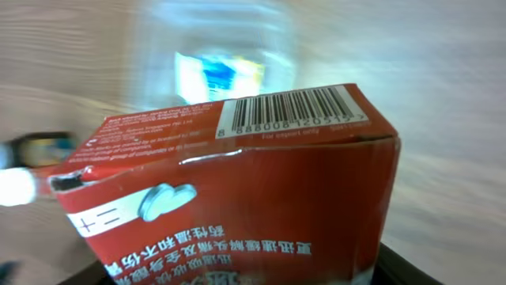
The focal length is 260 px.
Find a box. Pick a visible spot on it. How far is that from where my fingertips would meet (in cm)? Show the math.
Where the fingertips would meet: at (250, 235), depth ≈ 9.5 cm
Box: at (224, 192), depth ≈ 5.3 cm
Ahead = object depth - fingertip depth = 5.3 - 9.5 = -4.2 cm
Right of the fingertips ≈ -0.5 cm
Down from the fingertips ≈ -2.4 cm
Total distance = √(ahead² + right² + down²) = √((-4.2)² + (-0.5)² + (-2.4)²) = 4.9 cm
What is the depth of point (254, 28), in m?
0.300
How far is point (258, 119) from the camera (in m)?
0.061
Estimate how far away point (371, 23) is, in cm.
26.5
